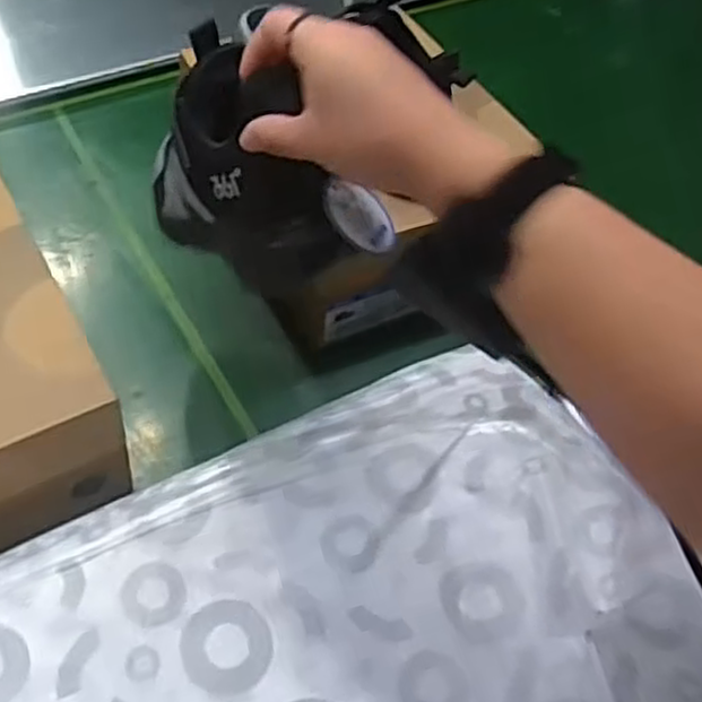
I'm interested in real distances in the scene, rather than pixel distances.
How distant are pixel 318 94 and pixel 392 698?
0.309 meters

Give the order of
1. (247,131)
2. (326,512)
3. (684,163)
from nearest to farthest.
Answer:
(247,131) → (326,512) → (684,163)

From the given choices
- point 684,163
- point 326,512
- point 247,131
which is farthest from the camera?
point 684,163

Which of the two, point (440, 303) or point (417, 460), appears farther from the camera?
point (417, 460)

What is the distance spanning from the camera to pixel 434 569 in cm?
50.6

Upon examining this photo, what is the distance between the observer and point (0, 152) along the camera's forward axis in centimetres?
79.8

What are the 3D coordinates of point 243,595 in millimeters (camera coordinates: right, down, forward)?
(-61, 134, 485)

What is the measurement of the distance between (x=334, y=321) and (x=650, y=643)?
0.332 m

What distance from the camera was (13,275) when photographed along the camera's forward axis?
22.27 inches

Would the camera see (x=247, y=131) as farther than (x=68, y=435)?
No

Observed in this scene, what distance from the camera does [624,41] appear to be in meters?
1.105

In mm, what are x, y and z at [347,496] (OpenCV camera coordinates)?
(-4, 87, 530)

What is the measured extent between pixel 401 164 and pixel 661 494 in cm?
17.0

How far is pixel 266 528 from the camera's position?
0.510m

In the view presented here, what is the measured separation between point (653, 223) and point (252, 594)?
87.4 cm

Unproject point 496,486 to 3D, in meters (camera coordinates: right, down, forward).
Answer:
(0.088, 0.081, 0.540)

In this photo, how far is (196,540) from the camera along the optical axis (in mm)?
502

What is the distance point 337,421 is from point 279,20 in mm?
289

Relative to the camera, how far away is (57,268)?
70.4 cm

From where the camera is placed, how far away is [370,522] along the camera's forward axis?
52.0 cm

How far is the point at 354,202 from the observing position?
42.2 centimetres

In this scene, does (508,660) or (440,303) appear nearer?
(440,303)

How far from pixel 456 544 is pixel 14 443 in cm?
27.3
